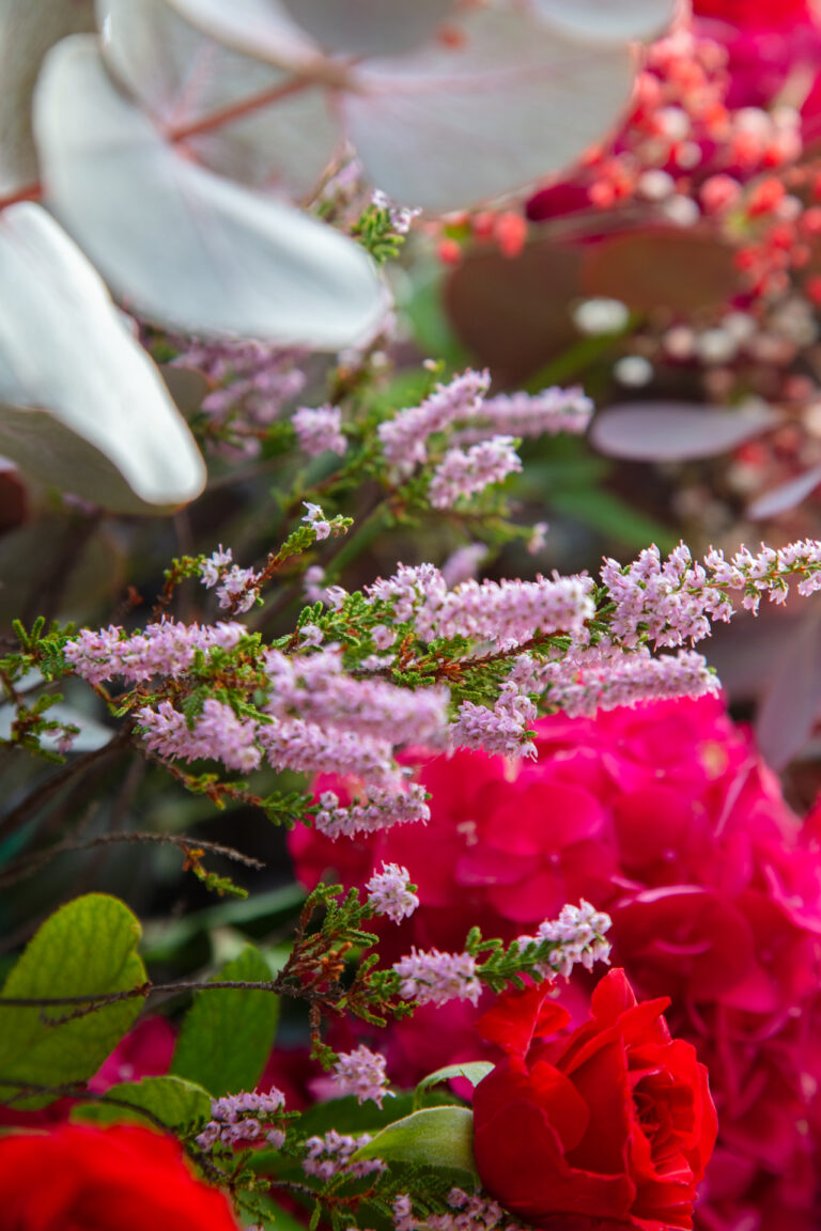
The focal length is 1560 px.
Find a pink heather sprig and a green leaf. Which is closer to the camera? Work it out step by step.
Pink heather sprig: at (486, 606), depth ≈ 21.3 cm
Green leaf: at (229, 1030), depth ≈ 27.7 cm
Comparison: 21.3 < 27.7
Answer: pink heather sprig
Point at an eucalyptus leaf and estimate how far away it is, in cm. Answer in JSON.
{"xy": [189, 223], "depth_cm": 21.1}
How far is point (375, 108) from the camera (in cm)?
22.3
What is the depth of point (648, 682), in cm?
23.8
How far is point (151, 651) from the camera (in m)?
0.225
